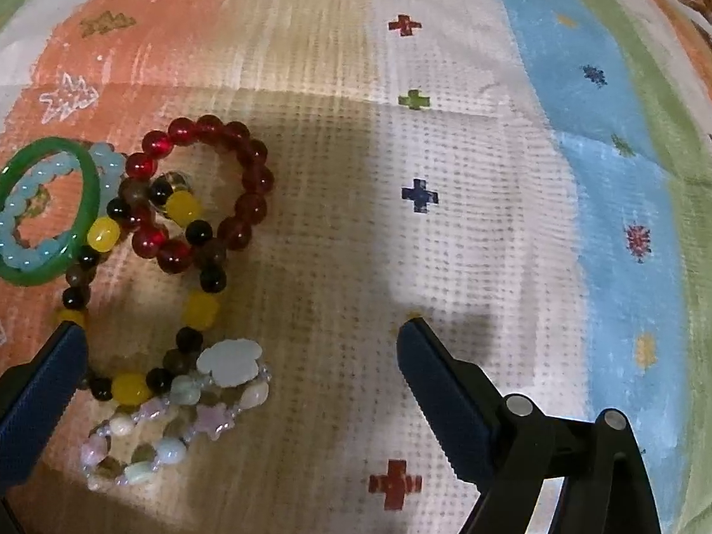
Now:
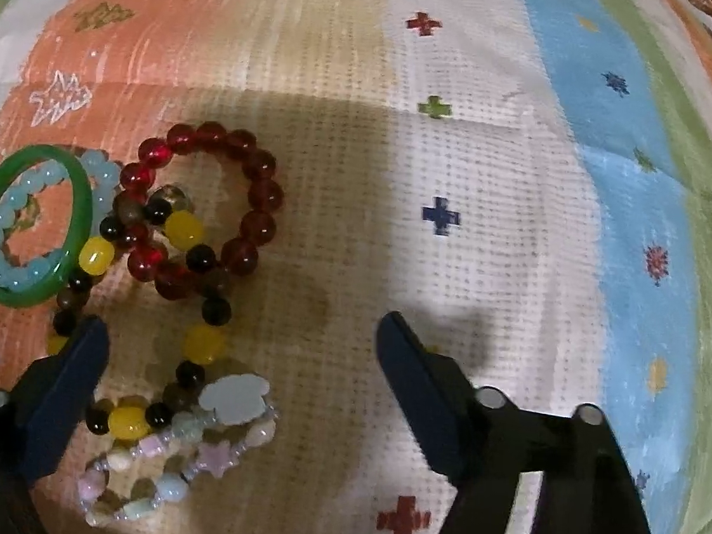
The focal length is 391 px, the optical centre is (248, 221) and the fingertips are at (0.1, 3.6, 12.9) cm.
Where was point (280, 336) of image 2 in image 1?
[273, 304]
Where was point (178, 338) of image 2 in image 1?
[177, 307]
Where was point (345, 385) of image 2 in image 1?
[334, 350]
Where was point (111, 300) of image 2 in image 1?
[116, 276]
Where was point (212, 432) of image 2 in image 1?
[210, 395]
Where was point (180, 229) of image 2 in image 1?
[180, 207]
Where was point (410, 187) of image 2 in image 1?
[391, 170]
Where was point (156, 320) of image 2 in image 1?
[157, 293]
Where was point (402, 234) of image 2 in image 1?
[383, 212]
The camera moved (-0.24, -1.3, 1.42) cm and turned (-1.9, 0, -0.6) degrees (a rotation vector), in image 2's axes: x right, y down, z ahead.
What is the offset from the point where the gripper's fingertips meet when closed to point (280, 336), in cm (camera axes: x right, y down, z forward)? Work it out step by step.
Same point in image 1: (273, 304)
Lens distortion: small
Without the rotation = (273, 304) rotated by (1.9, 0, 0.6) degrees = (272, 291)
Shift in y = 291 - 336 = -45 px
Pixels from centre = 291 - 221 = 70 px
Depth = (focal length * move down - pixels from centre * move ahead) / shift = (391 * (-1.3) - 70 * 1.42) / (-45) = (-508.3 - 99.4) / (-45) = -607.7 / (-45) = 13.5 cm
Right of the camera = (x - centre x) * depth / focal length = (280 - 248) * 13.5 / 391 = 1.1 cm
Down from the camera = (y - centre y) * depth / focal length = (336 - 221) * 13.5 / 391 = 4.0 cm
Offset = (right, down, depth) - fingertips = (1.1, 4.0, 13.5) - (0.1, 3.6, 12.9) = (1.0, 0.4, 0.6) cm
Between the fingers? yes
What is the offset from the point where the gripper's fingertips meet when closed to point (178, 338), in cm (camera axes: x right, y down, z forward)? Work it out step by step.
Same point in image 1: (177, 307)
Lens distortion: small
Without the rotation = (177, 307) rotated by (1.9, 0, 0.6) degrees = (177, 293)
Shift in y = 293 - 338 = -45 px
Pixels from centre = 293 - 221 = 72 px
Depth = (focal length * move down - pixels from centre * move ahead) / shift = (391 * (-1.3) - 72 * 1.42) / (-45) = (-508.3 - 102.24) / (-45) = -610.54 / (-45) = 13.6 cm
Right of the camera ~ -2.6 cm
Down from the camera ~ 4.3 cm
Offset = (right, down, depth) - fingertips = (-2.6, 4.3, 13.6) - (0.1, 3.6, 12.9) = (-2.7, 0.7, 0.7) cm
Between the fingers? maybe
